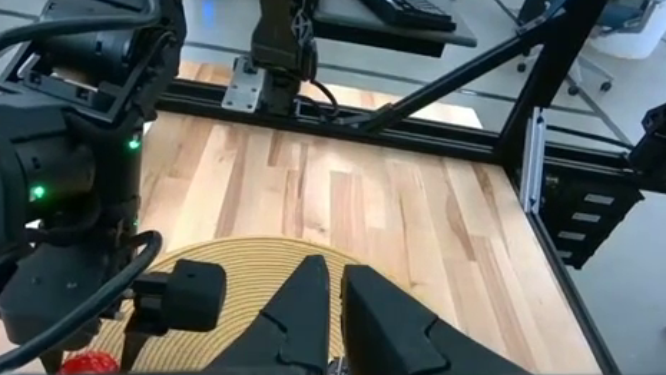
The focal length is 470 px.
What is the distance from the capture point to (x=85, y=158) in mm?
245

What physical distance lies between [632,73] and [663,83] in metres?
0.208

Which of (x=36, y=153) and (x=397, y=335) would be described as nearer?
(x=397, y=335)

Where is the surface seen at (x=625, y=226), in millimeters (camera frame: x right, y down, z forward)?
(1315, 179, 2186)

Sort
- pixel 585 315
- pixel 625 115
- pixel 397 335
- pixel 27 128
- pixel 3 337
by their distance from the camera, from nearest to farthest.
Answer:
pixel 397 335 → pixel 27 128 → pixel 3 337 → pixel 585 315 → pixel 625 115

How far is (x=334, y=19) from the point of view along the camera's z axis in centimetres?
95.5

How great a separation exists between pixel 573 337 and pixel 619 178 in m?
0.368

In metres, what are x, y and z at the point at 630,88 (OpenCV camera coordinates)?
(1.997, -0.670, 3.279)

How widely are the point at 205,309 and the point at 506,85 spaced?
329.5cm

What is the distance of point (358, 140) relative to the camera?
0.713 meters

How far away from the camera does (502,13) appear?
3.712 metres

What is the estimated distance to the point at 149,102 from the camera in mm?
267

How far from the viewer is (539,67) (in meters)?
0.651

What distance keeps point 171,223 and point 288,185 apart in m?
0.161

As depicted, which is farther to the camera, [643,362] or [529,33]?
[643,362]

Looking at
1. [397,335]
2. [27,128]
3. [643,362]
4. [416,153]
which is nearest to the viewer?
[397,335]

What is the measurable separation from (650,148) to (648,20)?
3.229 m

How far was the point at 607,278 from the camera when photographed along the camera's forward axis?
189.2 centimetres

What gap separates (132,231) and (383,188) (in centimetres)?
38.7

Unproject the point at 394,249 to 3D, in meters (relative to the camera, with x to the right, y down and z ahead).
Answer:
(0.070, 0.073, 0.546)

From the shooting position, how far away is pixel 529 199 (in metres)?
0.667

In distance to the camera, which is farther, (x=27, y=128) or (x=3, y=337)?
(x=3, y=337)

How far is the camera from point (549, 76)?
657mm
